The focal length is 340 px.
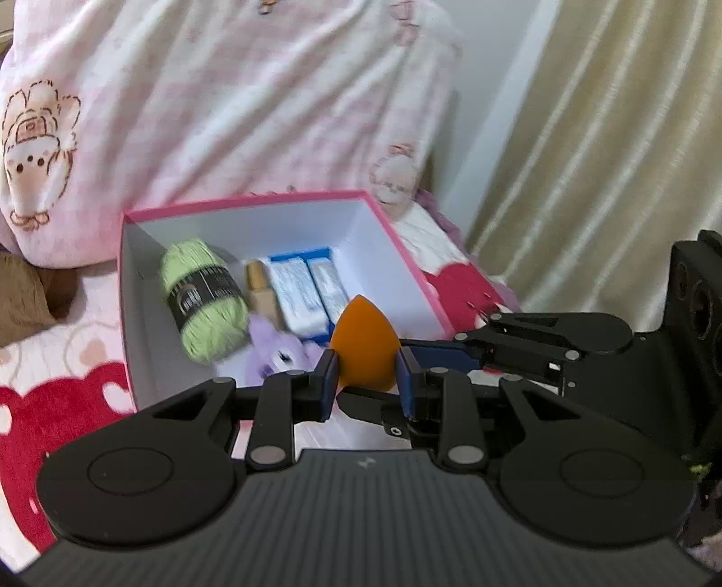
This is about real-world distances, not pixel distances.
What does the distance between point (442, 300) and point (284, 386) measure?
0.41 m

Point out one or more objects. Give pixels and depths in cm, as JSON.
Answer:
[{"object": "pink box", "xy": [289, 201], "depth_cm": 36.0}, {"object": "large pink-and-white pillow", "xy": [217, 104], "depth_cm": 29.0}, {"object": "orange teardrop makeup sponge", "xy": [366, 350], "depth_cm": 14.9}, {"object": "cream curtain", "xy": [609, 149], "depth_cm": 54.3}, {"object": "purple soft toy", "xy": [275, 350], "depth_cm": 30.0}, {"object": "green yarn ball", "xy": [201, 300], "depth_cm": 28.1}]

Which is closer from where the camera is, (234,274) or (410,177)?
(234,274)

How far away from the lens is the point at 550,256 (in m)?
0.73

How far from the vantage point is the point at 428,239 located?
1.841ft

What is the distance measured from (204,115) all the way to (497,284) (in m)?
0.51

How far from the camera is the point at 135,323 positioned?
0.26 m

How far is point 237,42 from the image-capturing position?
0.26 meters

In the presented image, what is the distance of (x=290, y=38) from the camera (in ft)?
0.95

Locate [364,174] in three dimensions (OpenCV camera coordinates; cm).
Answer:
(0.1, -14.8, 45.8)

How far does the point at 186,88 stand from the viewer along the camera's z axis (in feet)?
0.84

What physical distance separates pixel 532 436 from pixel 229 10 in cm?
37.9

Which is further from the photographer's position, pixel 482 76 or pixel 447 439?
pixel 482 76

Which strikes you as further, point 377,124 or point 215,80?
point 377,124

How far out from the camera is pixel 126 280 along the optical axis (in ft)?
0.83

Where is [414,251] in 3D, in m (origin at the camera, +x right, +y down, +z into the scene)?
(0.080, -0.044, 0.530)

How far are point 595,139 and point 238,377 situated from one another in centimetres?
78.6

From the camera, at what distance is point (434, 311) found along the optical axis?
0.33m
